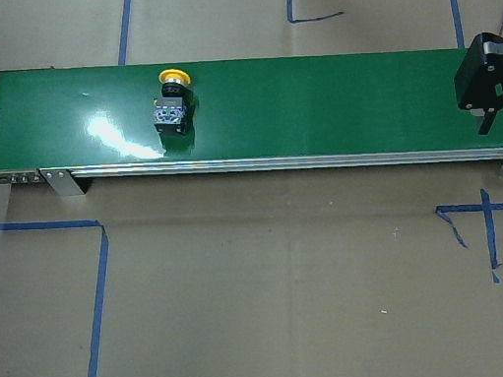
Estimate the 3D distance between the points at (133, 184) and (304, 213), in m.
0.231
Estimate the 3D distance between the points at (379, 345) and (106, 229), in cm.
37.8
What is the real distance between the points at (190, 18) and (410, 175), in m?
0.415
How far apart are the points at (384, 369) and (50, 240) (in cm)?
45.4
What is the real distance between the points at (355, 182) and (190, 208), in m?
0.219
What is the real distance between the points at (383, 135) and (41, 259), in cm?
45.9
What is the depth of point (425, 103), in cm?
86.5
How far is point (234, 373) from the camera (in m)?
0.803
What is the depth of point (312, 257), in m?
0.861
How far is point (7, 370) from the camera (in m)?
0.822
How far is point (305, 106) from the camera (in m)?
0.872
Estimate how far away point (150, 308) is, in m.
0.843
